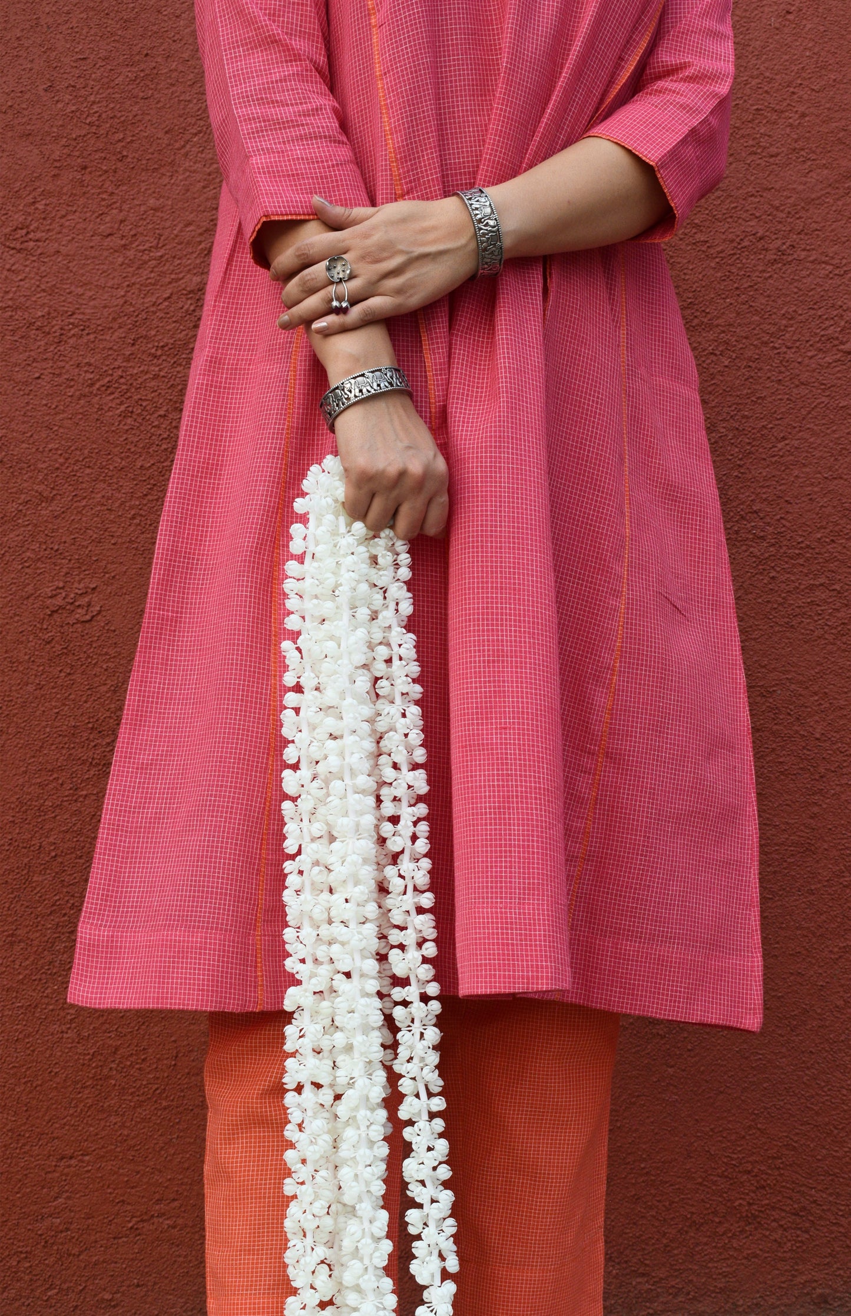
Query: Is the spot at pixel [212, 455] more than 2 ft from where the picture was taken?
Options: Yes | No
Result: Yes
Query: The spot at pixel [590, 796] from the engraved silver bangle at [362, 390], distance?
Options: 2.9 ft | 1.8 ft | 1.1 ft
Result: 1.1 ft
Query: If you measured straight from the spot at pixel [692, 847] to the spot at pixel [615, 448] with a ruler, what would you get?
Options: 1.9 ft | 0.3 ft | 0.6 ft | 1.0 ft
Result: 1.0 ft
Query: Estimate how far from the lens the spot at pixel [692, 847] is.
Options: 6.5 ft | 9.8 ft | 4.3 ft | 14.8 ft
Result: 4.3 ft
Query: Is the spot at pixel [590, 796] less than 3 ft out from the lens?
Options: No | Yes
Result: No
